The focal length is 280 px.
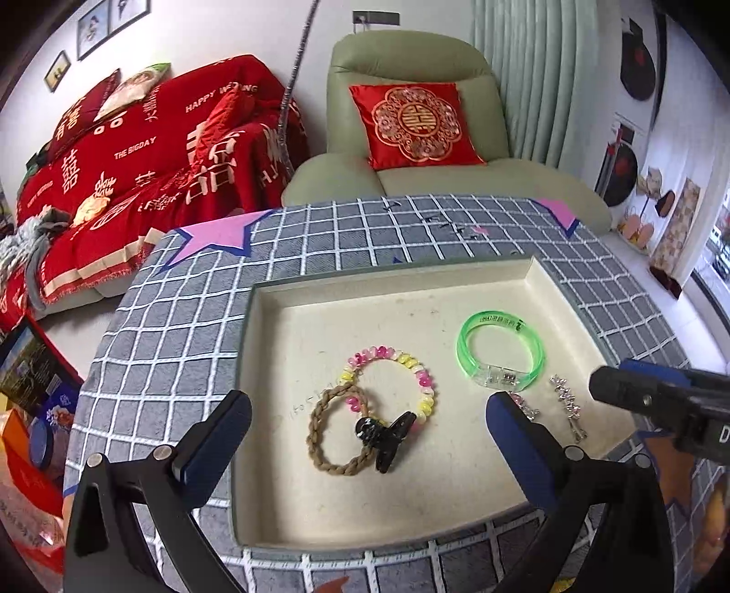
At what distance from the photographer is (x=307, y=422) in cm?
18.3

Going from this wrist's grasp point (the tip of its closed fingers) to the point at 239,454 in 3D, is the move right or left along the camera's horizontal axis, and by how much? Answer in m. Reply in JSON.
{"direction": "left", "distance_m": 0.078}

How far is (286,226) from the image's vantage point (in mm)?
371

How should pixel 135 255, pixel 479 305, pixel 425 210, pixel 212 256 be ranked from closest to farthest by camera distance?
pixel 479 305
pixel 212 256
pixel 425 210
pixel 135 255

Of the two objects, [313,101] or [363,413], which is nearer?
[363,413]

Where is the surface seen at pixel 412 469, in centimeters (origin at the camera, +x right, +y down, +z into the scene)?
(2.8, 10.1, 15.9)

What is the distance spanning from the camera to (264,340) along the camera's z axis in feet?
0.75

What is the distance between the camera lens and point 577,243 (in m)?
0.35

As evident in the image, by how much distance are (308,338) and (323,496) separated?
12.8 cm

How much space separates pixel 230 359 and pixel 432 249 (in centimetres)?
24.8

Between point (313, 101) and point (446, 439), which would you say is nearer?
point (446, 439)

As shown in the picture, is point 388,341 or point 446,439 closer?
point 446,439

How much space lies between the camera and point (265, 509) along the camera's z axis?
0.14 m

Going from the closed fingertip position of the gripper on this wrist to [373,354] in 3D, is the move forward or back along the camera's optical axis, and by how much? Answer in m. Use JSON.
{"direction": "forward", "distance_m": 0.082}

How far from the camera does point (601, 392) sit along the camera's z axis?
105 millimetres

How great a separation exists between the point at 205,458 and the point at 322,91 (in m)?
1.55

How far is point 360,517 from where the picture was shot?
139 mm

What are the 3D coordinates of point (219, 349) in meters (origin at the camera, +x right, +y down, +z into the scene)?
(-0.135, 0.034, 0.228)

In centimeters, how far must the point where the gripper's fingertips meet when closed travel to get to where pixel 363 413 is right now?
5.9

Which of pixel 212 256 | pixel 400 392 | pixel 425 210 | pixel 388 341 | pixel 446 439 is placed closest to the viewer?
pixel 446 439

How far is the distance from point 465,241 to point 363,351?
8.36 inches

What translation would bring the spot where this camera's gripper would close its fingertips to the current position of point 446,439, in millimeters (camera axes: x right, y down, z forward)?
(53, 51, 42)

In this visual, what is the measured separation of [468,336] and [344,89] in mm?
1064

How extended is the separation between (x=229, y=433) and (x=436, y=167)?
930 millimetres

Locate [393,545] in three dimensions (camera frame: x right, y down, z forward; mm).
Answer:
(13, 120, 107)

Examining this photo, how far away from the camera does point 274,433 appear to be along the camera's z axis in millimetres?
177

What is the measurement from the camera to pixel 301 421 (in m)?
0.18
